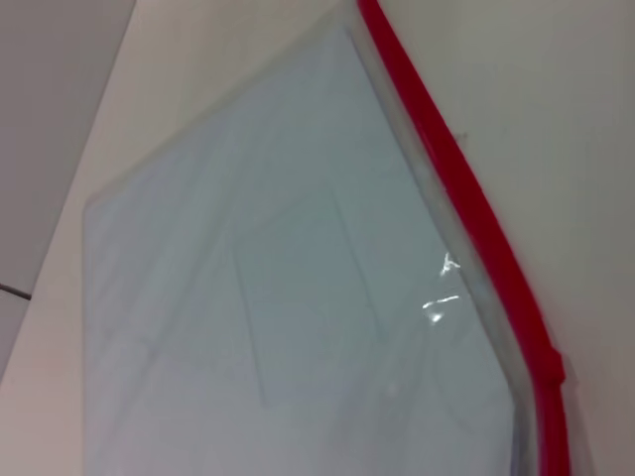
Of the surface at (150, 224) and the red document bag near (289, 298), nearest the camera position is the red document bag near (289, 298).
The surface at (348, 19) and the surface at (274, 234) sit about 10.9 centimeters from each other.
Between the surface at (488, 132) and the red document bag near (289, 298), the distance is 10.1 centimeters.
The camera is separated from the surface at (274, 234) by 26.8 centimeters.
